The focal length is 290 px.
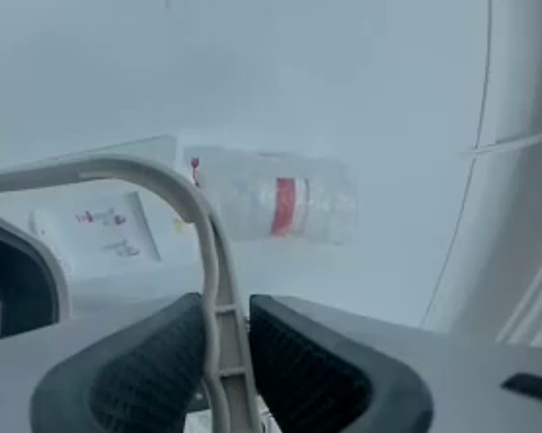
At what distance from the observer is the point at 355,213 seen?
3.203ft

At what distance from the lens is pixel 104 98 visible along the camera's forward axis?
2.459 ft

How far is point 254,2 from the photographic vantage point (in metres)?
0.723

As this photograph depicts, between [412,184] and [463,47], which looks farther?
[412,184]

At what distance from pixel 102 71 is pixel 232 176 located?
1.672 feet

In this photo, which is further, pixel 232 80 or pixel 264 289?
pixel 264 289

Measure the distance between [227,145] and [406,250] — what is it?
3.741ft

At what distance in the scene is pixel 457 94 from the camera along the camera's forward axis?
111.5cm

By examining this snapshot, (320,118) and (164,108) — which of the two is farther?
(320,118)

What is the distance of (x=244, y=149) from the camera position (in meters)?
0.978

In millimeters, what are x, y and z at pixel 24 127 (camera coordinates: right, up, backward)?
(-792, 261, -713)

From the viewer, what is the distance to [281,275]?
138.2 cm

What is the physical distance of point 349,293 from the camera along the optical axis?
1616 mm

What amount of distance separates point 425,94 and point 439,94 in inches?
3.05

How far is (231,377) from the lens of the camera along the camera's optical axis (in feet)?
0.376

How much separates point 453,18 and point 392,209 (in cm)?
84.3

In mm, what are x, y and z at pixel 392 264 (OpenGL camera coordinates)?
(653, -265, -1591)
